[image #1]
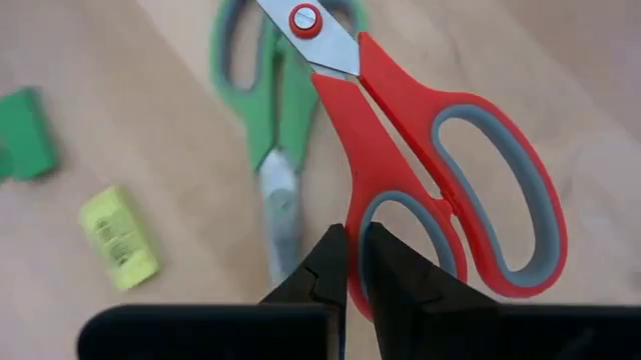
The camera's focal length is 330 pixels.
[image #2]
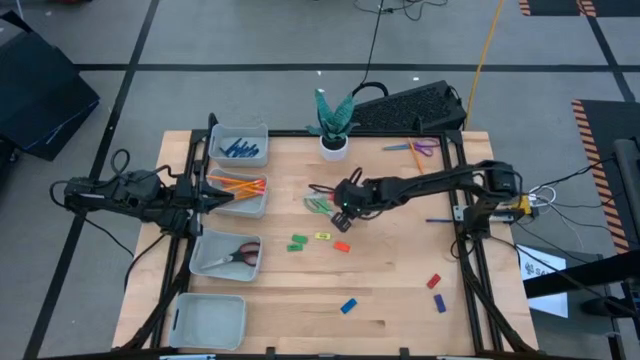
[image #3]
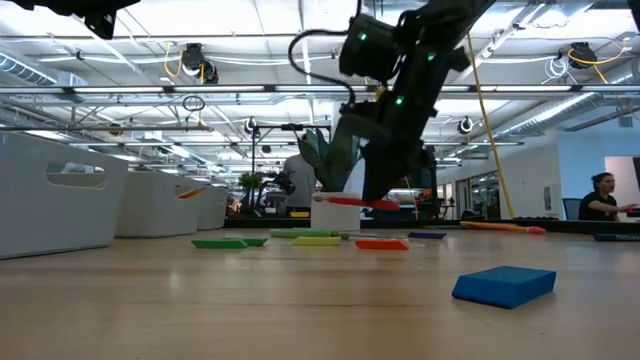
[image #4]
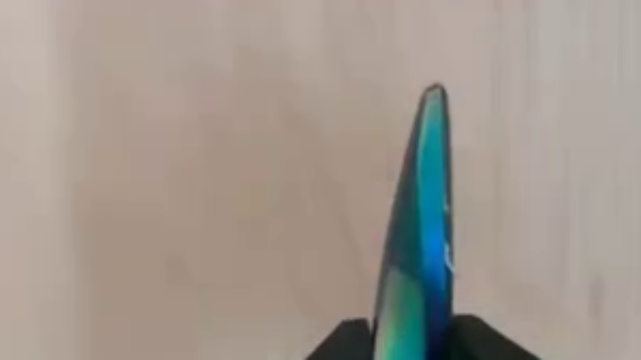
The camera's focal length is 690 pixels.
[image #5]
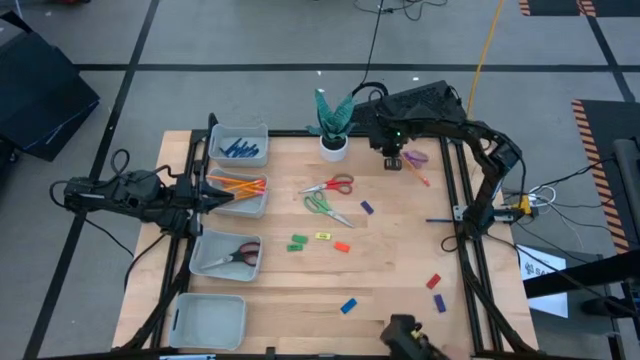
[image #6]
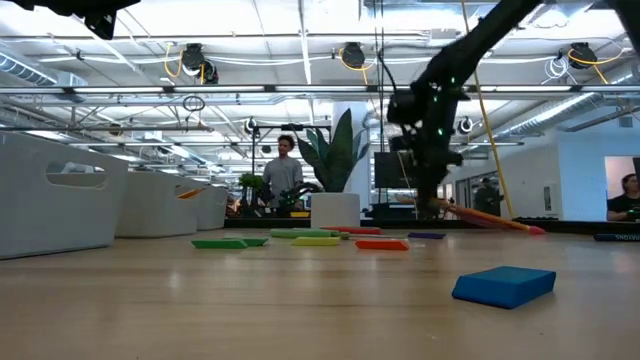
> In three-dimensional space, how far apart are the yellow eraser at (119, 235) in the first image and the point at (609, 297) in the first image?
Roughly 227 mm.
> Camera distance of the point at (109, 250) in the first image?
Roughly 155 mm.
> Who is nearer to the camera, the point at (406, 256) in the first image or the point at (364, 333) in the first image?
The point at (406, 256) in the first image.
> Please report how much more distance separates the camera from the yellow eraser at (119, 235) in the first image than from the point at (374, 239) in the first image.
Roughly 64 mm.
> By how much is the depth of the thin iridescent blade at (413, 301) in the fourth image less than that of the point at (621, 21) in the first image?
58 mm.
